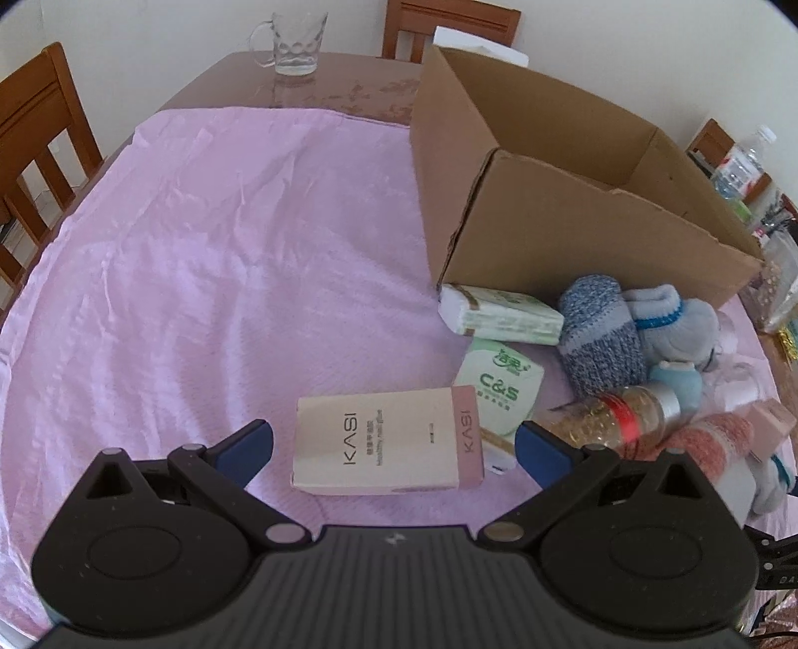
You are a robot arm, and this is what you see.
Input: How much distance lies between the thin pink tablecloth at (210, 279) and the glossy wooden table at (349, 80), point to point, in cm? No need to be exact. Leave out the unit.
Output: 40
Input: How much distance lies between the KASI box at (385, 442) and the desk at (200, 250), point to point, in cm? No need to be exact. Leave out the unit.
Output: 18
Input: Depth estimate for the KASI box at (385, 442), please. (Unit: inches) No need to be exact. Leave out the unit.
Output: 5
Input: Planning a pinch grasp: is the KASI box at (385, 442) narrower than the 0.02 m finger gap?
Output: no
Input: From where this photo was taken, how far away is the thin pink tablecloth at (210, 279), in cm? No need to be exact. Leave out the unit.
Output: 21
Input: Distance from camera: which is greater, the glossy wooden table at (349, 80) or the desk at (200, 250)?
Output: glossy wooden table
